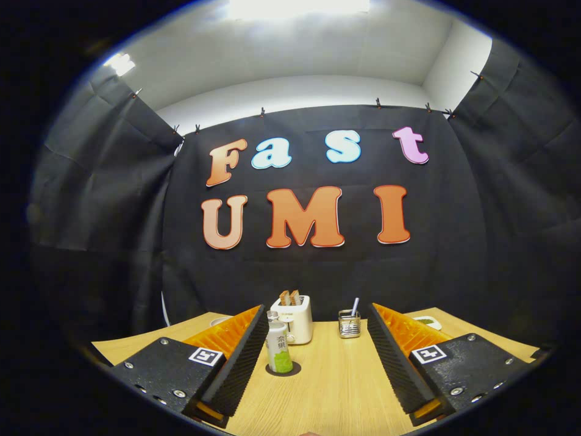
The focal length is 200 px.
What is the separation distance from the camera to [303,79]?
179.3 cm

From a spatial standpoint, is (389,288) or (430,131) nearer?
(389,288)

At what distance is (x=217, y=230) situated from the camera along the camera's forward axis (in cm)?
96.8

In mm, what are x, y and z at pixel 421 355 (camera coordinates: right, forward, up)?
(56, 53, -71)

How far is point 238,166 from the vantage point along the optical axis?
1046 mm

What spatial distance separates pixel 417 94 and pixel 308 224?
2191 mm

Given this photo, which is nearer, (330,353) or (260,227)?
(330,353)

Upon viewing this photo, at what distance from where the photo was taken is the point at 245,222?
927 mm

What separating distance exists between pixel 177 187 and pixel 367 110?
130.7cm

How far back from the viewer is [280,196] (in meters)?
0.908

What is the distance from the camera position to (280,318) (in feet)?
1.703

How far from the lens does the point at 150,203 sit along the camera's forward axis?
3.370ft

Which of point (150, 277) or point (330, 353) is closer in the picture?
point (330, 353)

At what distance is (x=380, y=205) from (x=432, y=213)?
25.3cm

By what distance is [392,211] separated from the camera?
77.1cm

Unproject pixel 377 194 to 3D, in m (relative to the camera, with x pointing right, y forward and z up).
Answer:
(0.376, 0.807, 0.123)

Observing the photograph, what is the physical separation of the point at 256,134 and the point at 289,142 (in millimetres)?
245

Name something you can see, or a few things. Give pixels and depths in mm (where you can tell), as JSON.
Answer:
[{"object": "dark round coaster", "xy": [295, 368], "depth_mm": 362}, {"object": "cup", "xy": [349, 324], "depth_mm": 536}, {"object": "table", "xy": [331, 382]}]
